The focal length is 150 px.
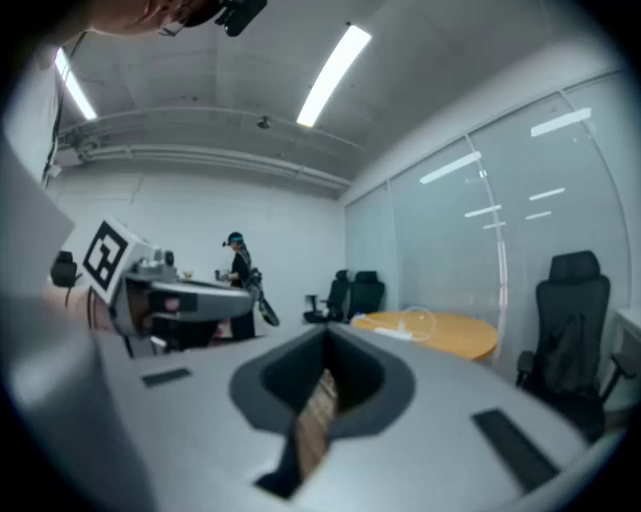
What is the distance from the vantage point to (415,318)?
3.614 feet

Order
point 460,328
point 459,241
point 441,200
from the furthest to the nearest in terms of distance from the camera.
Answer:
point 441,200
point 459,241
point 460,328

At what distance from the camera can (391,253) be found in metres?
1.79

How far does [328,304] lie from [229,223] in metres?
1.95

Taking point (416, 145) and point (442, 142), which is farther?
point (416, 145)

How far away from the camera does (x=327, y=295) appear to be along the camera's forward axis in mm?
2701

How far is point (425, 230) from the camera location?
4.470 ft

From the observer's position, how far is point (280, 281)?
2440 mm

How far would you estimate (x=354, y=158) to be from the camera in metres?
2.52

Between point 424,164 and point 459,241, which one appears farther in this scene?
point 424,164

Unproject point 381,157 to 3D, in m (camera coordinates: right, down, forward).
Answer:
(0.887, -1.429, 1.907)

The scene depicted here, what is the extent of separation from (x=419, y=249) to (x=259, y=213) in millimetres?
2357

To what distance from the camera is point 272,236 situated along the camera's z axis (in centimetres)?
245.2

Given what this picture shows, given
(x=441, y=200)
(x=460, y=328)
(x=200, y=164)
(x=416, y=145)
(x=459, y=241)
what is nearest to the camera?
(x=460, y=328)

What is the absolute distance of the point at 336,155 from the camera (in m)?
2.51

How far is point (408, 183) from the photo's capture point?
5.031 feet

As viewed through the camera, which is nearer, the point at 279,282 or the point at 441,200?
the point at 441,200

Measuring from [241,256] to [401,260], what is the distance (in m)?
2.01

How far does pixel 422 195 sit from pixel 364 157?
1390 mm

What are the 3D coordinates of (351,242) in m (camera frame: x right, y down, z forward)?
(0.521, -0.225, 2.568)

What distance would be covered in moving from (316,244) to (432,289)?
1.93 meters

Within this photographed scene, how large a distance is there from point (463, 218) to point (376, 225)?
1.12m

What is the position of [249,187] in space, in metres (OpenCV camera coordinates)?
(-1.213, -1.162, 2.373)
